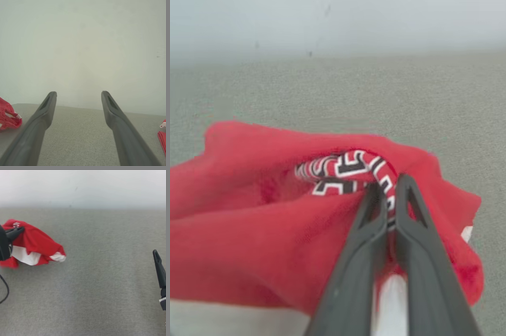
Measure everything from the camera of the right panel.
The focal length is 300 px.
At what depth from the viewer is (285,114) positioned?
1.171 ft

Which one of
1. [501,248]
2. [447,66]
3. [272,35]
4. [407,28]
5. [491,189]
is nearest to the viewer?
[501,248]

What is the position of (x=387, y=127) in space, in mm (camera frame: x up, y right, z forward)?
(50, 62, 359)

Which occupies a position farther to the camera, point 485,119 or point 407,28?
point 407,28

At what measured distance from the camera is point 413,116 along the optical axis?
0.373 m

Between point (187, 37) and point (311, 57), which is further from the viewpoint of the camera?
point (311, 57)

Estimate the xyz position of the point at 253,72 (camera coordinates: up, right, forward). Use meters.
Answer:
(0.121, -0.105, 0.395)

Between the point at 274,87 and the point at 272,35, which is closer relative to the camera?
the point at 274,87

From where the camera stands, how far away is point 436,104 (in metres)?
0.390

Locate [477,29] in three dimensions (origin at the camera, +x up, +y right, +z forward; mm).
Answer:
(293, 290, 576)

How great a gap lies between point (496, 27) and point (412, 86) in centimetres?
34.9

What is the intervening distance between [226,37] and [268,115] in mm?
201

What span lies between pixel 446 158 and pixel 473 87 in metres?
0.152

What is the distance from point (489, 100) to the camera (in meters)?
0.408

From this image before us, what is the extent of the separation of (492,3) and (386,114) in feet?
1.252

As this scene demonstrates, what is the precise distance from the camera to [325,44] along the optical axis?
0.526 meters

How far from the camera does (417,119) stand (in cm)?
37.1

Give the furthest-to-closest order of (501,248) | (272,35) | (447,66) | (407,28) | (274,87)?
(407,28), (272,35), (447,66), (274,87), (501,248)

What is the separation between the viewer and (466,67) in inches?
17.47

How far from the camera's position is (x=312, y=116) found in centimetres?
35.8

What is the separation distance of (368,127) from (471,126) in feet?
0.471

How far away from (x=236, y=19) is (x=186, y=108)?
0.178 metres

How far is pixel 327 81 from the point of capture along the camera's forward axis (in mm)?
394
